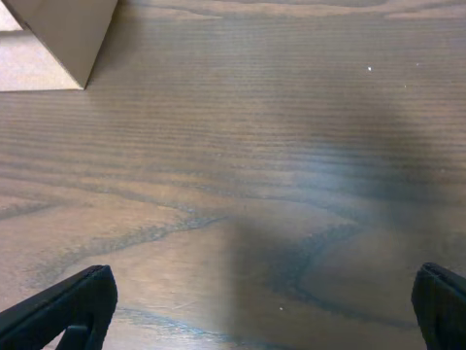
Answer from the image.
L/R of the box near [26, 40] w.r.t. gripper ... left
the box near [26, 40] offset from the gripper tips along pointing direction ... 15 cm
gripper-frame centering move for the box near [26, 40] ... 15 cm left, 7 cm up
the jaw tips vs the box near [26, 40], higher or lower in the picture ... lower
